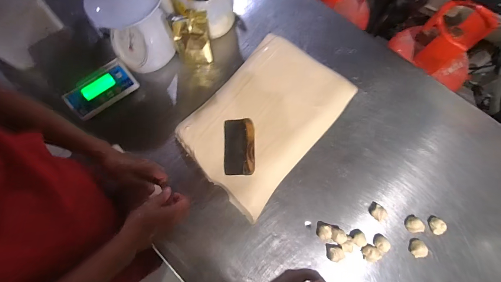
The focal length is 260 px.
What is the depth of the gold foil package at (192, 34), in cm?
70.3
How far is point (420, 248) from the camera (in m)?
0.58
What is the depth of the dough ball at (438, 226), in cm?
61.5
